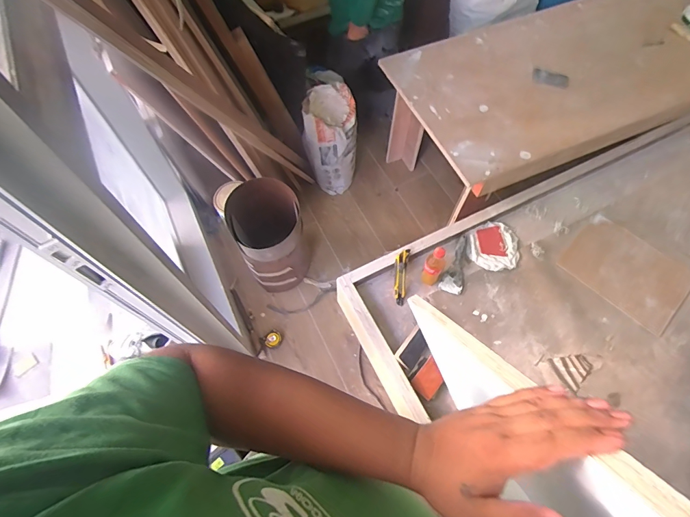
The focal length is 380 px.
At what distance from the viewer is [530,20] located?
1.50 metres

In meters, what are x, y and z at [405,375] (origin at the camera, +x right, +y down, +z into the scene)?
(0.163, 0.317, 1.031)

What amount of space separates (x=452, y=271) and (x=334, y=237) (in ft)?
2.23

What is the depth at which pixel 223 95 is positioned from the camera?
1.22 m

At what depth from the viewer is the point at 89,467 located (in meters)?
0.20

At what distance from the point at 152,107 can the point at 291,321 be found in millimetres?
902

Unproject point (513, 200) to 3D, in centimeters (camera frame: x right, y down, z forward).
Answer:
(57.5, -19.7, 130.3)

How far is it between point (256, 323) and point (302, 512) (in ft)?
4.30

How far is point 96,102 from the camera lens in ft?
3.64

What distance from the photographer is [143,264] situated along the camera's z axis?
2.284 feet

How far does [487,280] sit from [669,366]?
538 mm

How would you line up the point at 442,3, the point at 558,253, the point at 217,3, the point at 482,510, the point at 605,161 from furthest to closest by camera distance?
the point at 442,3
the point at 605,161
the point at 558,253
the point at 217,3
the point at 482,510

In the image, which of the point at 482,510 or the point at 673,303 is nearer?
the point at 482,510

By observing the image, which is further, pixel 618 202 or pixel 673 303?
pixel 618 202

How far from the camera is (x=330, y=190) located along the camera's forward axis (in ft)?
5.75

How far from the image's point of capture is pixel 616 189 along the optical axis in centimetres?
135.4

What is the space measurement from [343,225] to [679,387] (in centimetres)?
126.3

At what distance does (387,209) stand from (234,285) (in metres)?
0.76

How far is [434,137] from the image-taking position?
1234mm

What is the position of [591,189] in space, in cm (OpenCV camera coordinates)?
(87.2, -24.4, 135.4)

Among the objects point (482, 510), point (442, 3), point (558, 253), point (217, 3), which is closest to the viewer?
point (482, 510)

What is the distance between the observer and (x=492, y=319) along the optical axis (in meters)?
1.15
